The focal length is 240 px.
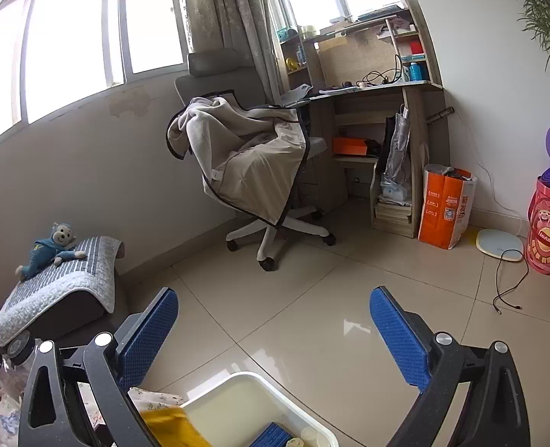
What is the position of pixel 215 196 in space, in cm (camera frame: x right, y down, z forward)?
(-20.7, -9.5, 80.3)

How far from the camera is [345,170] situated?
5.257ft

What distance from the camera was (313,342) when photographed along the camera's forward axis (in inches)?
25.56

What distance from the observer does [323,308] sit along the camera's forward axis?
0.769 meters

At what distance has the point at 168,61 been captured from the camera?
1.037 meters

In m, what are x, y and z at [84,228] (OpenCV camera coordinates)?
(-0.969, 0.023, 0.923)

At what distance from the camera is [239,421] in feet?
1.060

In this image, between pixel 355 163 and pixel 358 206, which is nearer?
pixel 355 163

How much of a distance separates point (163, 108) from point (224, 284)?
0.970 m

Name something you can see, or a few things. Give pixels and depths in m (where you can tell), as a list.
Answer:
- bin (237, 383): 0.320 m
- wrapper (183, 434)
- blanket-draped office chair (260, 166): 0.808 m
- blue box (267, 444)
- loose cable (506, 281)
- orange bag (444, 208): 0.794 m

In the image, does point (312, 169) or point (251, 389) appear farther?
point (312, 169)

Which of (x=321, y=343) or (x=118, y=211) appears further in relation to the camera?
(x=118, y=211)

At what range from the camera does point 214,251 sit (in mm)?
1310

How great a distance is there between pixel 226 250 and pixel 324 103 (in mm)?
1046

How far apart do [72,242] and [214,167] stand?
0.752m

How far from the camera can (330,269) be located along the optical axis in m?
0.955

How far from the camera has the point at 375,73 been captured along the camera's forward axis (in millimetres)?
1083

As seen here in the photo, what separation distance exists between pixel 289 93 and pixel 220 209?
86.0cm
